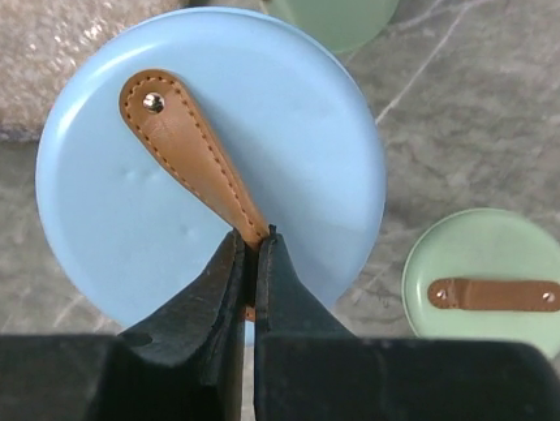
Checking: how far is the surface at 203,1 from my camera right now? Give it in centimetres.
38.8
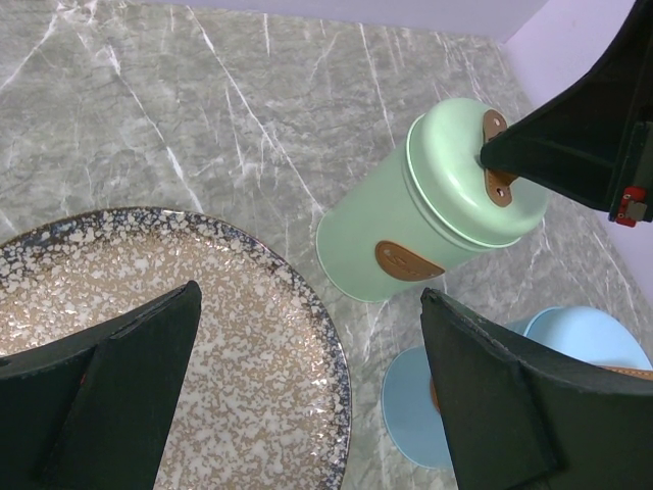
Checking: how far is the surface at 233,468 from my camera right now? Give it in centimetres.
26.8
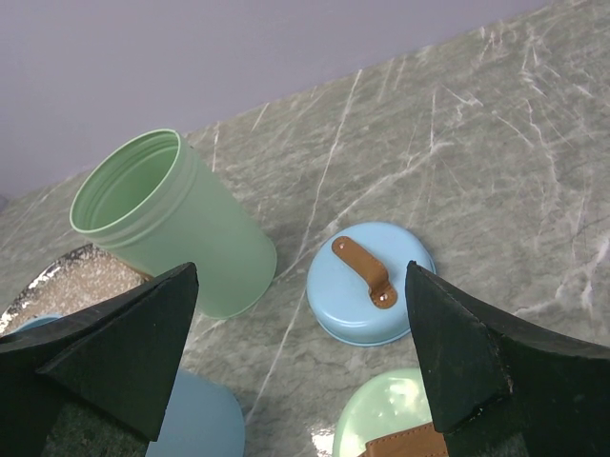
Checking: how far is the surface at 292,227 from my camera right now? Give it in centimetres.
40.6
